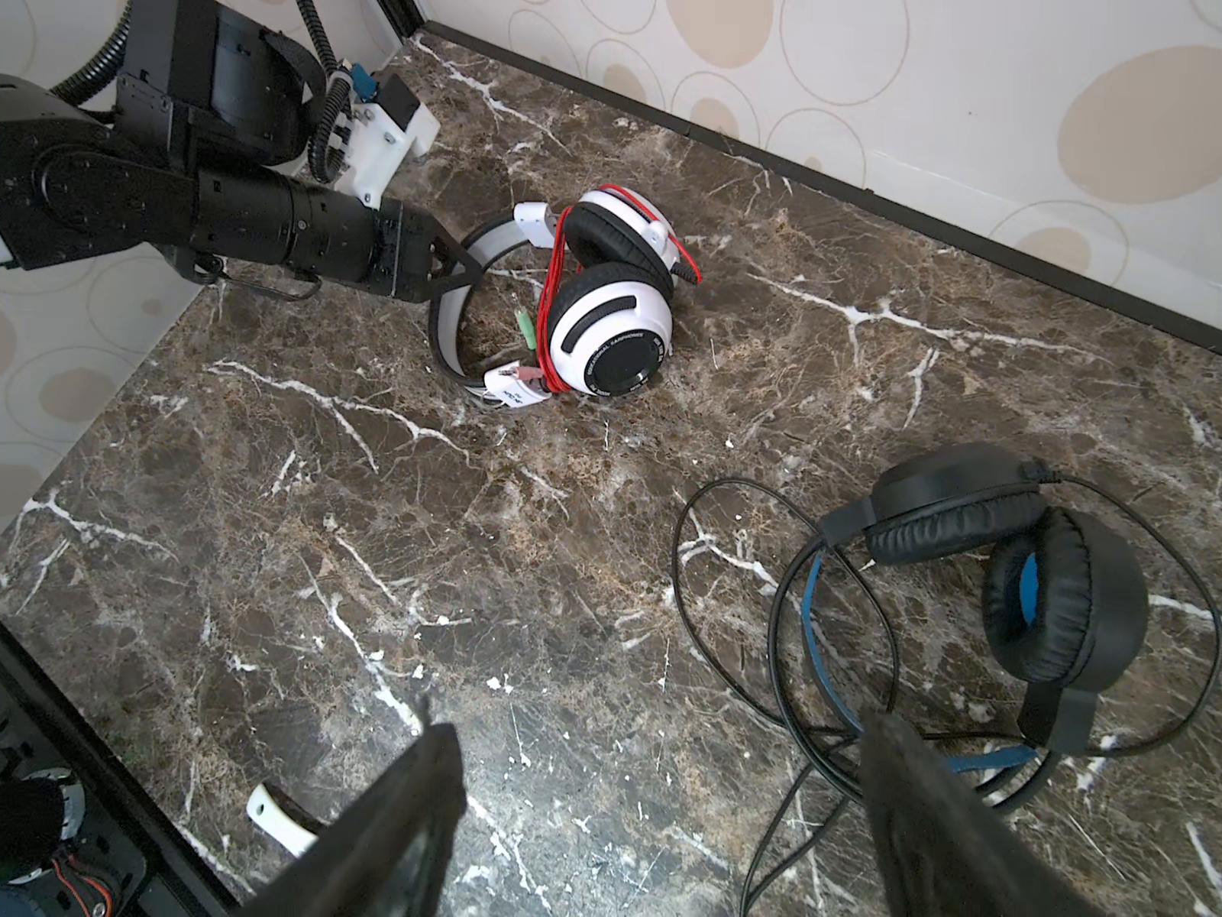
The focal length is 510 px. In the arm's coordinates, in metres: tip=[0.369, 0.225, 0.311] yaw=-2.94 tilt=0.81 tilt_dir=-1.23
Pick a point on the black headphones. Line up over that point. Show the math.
Black headphones: at (1065, 603)
Going straight down, the gripper lands at: (717, 666)
Gap right in the image ≈ 0.185 m
Gap up in the image ≈ 0.034 m
Image right, in the arm's axes = (cos(yaw), sin(yaw)) = (cos(-2.94), sin(-2.94)) = (-0.980, -0.200)
Image up, in the arm's axes = (-sin(yaw), cos(yaw)) = (0.200, -0.980)
Move = gap right · image right + gap up · image up = 0.185 · (-0.980, -0.200) + 0.034 · (0.200, -0.980) = (-0.174, -0.070) m
Goal = tip + move = (0.369, 0.225) + (-0.174, -0.070) = (0.195, 0.155) m
Distance to move = √((-0.174)² + (-0.070)²) = 0.188 m
Lined up before moving (within 0.02 m)? 0.188 ≥ 0.02, so no
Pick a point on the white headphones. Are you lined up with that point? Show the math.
White headphones: at (602, 326)
Going straight down, the gripper lands at: (717, 666)
Gap right in the image ≈ -0.070 m
Gap up in the image ≈ 0.212 m
Image right, in the arm's axes = (cos(yaw), sin(yaw)) = (cos(-2.94), sin(-2.94)) = (-0.980, -0.200)
Image up, in the arm's axes = (-sin(yaw), cos(yaw)) = (0.200, -0.980)
Move = gap right · image right + gap up · image up = -0.070 · (-0.980, -0.200) + 0.212 · (0.200, -0.980) = (0.111, -0.194) m
Goal = tip + move = (0.369, 0.225) + (0.111, -0.194) = (0.480, 0.031) m
Distance to move = √(0.111² + (-0.194)²) = 0.224 m
Lined up (within 0.02 m)? 0.224 ≥ 0.02, so no
